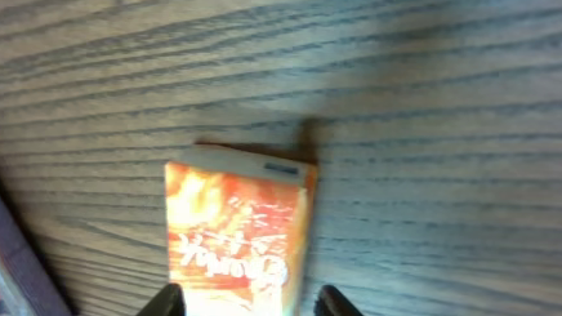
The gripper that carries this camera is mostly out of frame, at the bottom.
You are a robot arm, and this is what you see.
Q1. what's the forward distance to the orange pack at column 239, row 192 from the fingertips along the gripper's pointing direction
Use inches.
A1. ~1.5 in.

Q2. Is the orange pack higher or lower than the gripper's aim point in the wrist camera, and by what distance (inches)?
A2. 0.3 in up.

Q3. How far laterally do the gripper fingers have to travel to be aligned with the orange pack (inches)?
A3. 0.1 in left.

